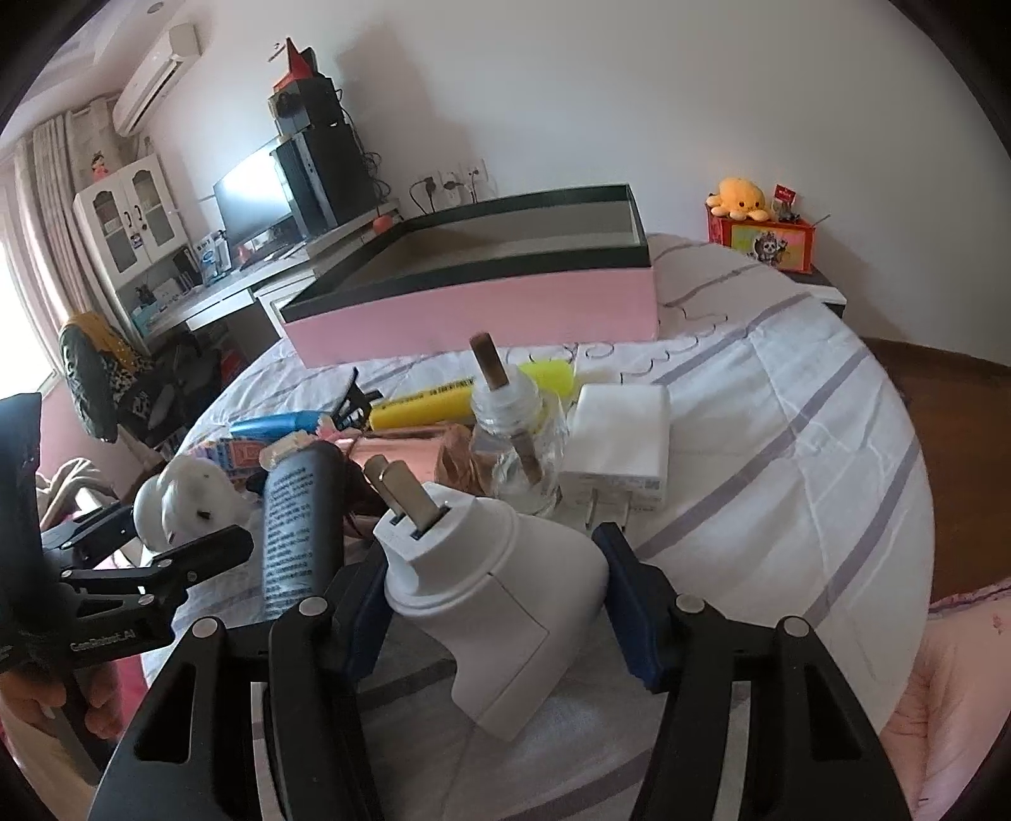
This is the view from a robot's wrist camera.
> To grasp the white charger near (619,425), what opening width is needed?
3.8 cm.
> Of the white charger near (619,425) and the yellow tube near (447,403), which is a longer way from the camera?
The yellow tube.
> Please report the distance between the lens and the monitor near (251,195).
116.8 cm.
